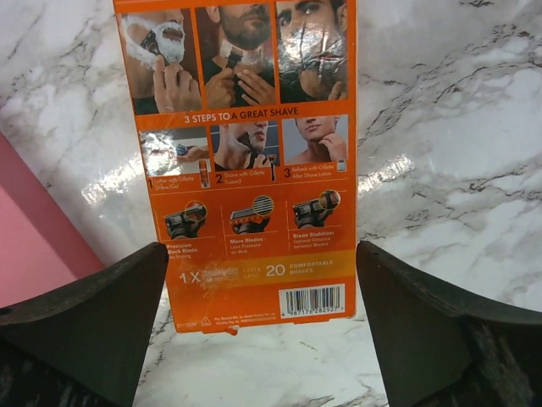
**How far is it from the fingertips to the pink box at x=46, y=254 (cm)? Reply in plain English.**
I estimate 10.5 cm.

